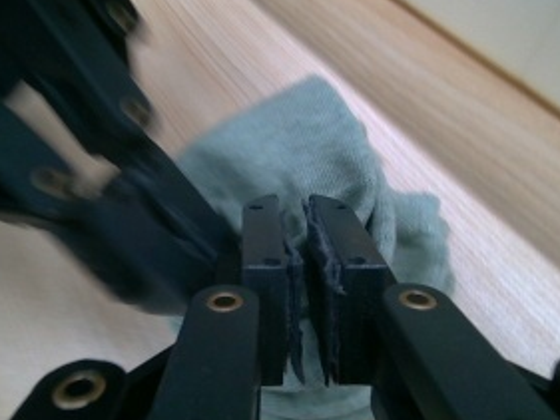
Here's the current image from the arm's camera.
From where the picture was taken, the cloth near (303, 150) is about 0.102 metres away.
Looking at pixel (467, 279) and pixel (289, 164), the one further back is pixel (467, 279).
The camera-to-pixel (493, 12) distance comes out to 0.145 metres.
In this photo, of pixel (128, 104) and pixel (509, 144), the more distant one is pixel (509, 144).
